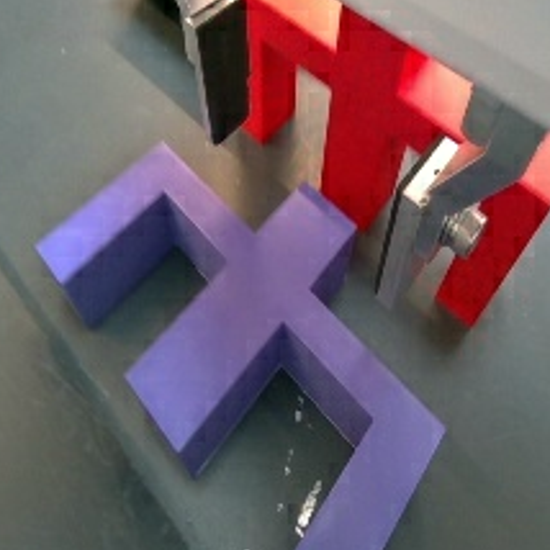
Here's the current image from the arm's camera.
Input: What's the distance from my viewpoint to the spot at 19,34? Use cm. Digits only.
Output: 28.2
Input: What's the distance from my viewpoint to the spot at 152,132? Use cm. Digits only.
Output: 24.2
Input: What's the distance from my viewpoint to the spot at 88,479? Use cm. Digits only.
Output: 13.9
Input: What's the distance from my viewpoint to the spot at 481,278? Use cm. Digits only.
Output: 17.0
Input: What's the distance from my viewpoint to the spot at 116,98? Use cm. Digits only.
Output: 25.5
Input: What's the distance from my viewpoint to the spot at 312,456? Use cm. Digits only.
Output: 16.3
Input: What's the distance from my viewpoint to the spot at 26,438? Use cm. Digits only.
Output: 13.7
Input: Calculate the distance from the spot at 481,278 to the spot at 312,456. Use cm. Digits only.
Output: 9.2
